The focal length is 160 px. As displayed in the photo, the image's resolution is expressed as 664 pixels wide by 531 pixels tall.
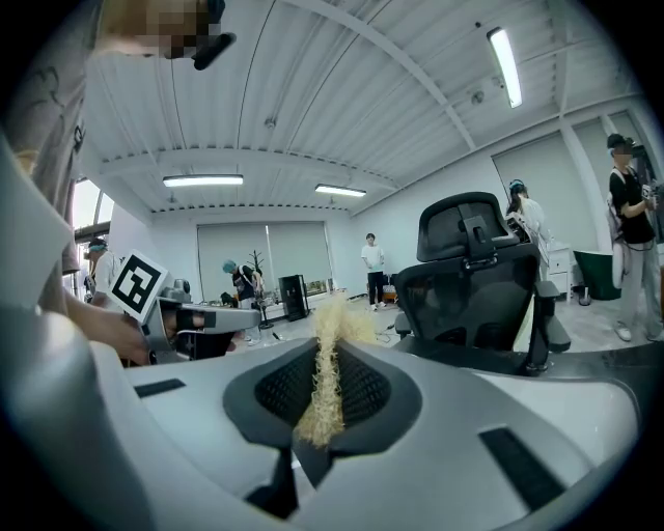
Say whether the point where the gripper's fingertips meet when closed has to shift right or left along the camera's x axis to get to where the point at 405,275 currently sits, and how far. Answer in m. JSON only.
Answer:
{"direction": "right", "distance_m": 0.244}

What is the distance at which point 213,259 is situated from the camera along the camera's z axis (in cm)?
316.0

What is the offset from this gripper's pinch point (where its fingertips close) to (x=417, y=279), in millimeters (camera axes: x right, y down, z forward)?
(280, 4, 353)

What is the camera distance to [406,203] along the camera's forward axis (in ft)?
11.279

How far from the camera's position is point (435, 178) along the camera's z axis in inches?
108.08

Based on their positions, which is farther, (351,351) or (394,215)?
(394,215)

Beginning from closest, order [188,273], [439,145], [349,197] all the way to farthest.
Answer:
1. [439,145]
2. [188,273]
3. [349,197]

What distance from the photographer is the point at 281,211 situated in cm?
396.0

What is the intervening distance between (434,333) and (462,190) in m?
3.269

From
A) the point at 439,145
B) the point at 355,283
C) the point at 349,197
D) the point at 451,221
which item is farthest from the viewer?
the point at 355,283

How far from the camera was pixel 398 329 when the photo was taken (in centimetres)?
73.0

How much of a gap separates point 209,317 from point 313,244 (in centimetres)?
435.6

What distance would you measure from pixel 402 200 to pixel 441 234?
366.2 centimetres

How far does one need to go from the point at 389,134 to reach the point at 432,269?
253.0 cm

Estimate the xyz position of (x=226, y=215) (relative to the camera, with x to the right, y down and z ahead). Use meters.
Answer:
(-2.529, -1.118, 3.281)

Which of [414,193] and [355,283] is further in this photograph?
[355,283]

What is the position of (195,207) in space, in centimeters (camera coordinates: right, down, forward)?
(-313.3, -123.5, 282.7)

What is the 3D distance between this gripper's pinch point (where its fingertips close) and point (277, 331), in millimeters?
3223

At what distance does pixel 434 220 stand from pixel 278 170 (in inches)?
110.23

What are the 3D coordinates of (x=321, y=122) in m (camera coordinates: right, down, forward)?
(-0.136, -1.776, 1.614)

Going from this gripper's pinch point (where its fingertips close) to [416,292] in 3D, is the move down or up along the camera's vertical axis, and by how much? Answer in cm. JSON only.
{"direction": "down", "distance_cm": 5.1}

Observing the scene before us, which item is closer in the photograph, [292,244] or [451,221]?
[451,221]

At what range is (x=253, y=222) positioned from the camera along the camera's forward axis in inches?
145.79

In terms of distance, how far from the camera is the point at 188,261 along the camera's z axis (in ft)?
9.219

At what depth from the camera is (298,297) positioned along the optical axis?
3605mm

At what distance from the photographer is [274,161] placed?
200.2 cm

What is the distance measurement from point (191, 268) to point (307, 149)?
11.301 ft
